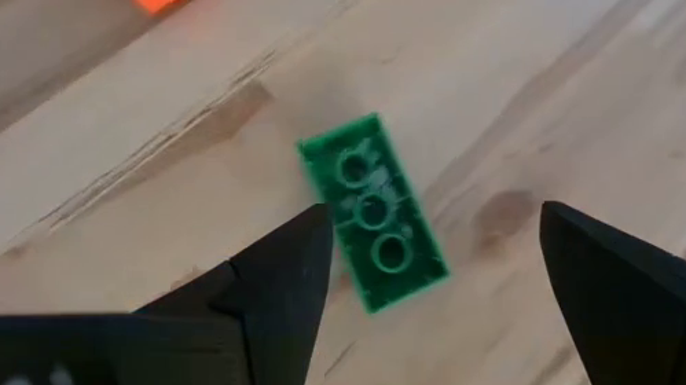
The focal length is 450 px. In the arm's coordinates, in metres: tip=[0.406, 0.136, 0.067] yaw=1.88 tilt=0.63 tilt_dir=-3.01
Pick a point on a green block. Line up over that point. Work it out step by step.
Green block: at (385, 239)
Where the gripper would land: (411, 232)
Gap right in the picture ~ -0.009 m
Gap up in the picture ~ -0.002 m
Picture right, in the arm's axes = (cos(yaw), sin(yaw)) = (cos(1.88), sin(1.88)) = (-0.304, 0.953)
Picture up, in the arm's axes = (-sin(yaw), cos(yaw)) = (-0.953, -0.304)
Move = gap right * picture right + gap up * picture up = -0.009 * (-0.304, 0.953) + (-0.002) * (-0.953, -0.304) = (0.005, -0.008) m
Target = tip + move = (0.406, 0.136) + (0.005, -0.008) = (0.411, 0.128) m
Length of the move = sqrt(0.005**2 + (-0.008)**2) = 0.009 m
Lined up before moving (within 0.02 m)? 0.009 < 0.02, so yes
